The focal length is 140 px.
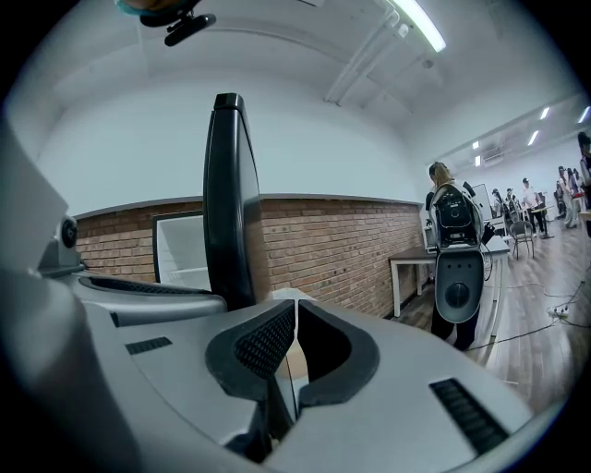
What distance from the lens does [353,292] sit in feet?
3.970

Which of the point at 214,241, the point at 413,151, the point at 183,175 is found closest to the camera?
the point at 214,241

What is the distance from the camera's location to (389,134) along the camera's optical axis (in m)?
1.877

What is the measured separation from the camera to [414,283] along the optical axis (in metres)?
1.670

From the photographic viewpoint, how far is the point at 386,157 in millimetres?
1639

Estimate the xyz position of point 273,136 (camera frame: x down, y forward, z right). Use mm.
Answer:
(-780, 1010, -184)

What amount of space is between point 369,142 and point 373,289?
1808 mm

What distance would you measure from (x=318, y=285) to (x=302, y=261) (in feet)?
0.798

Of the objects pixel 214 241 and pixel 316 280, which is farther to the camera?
pixel 316 280

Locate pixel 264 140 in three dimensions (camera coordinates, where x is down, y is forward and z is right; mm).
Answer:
(-709, 971, -248)

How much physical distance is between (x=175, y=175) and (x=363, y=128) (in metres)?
2.163

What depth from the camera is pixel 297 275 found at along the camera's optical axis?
103.3cm

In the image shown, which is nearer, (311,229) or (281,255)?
(281,255)

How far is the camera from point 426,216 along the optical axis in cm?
190.8

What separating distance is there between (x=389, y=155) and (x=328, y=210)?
1.485 meters

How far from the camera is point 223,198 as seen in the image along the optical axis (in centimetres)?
11.5

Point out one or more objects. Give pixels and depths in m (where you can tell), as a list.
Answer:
- person [442, 174]
- brick wall [332, 250]: 1.188 m
- door [228, 204]: 0.115 m

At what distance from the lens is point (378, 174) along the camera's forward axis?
1468 millimetres
